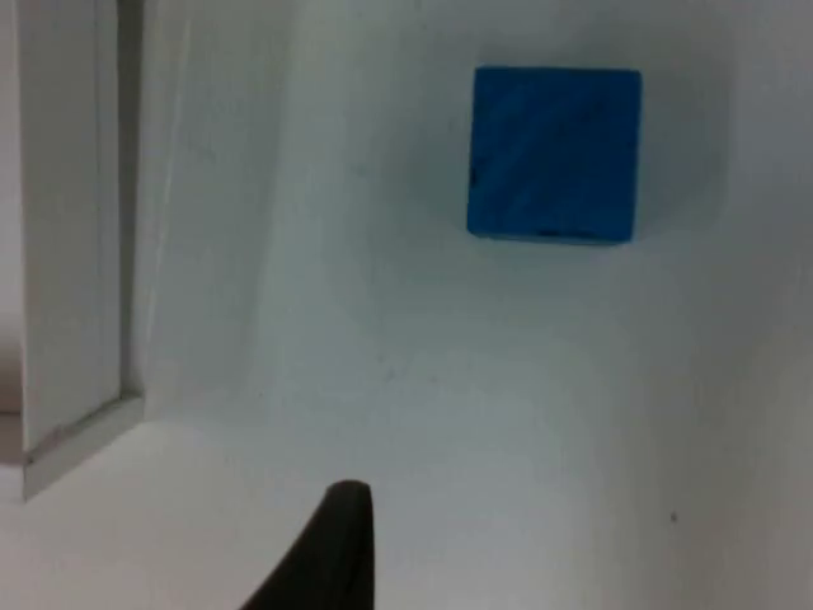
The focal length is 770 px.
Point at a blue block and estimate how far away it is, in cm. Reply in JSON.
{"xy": [557, 153], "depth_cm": 23.4}
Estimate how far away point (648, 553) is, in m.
0.286
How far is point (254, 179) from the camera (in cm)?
30.5
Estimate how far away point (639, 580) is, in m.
0.287
